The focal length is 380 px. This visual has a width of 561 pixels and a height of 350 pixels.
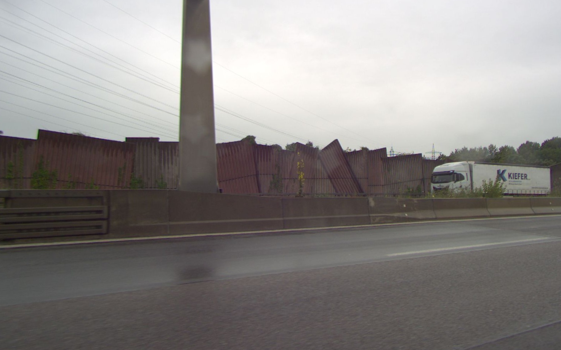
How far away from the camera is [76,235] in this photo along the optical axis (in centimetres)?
907

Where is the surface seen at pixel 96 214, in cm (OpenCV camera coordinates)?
(-450, 93, 923)

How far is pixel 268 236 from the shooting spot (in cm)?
940

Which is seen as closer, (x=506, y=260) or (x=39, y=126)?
(x=506, y=260)

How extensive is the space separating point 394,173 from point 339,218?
32311 mm

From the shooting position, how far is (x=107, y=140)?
2897 centimetres

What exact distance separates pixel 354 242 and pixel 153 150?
25.3 m

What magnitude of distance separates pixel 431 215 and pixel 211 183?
8789 millimetres

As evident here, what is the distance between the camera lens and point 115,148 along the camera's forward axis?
29.2 meters

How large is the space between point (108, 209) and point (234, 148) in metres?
24.5

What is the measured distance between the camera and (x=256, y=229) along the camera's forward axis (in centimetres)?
1063

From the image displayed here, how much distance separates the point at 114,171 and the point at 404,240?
1009 inches

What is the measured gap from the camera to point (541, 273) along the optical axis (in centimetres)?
610

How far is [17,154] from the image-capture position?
87.2 ft

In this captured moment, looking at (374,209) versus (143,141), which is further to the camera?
(143,141)

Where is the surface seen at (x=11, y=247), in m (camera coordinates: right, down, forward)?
(-5.99, 1.56, 8.44)

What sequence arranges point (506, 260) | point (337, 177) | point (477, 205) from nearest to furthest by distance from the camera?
point (506, 260) < point (477, 205) < point (337, 177)

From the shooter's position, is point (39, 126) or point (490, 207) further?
point (39, 126)

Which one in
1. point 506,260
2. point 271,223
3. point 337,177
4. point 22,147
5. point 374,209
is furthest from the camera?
point 337,177

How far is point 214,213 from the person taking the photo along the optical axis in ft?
35.3

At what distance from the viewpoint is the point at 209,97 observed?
1218 cm

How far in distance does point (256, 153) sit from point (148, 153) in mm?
9532

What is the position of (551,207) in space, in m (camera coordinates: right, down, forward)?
(13.95, 1.64, 19.13)
